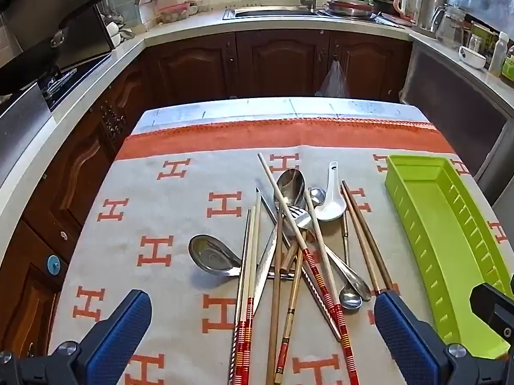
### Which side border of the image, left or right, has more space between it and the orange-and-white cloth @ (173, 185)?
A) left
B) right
B

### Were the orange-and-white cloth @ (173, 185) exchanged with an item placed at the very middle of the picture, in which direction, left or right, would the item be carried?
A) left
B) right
A

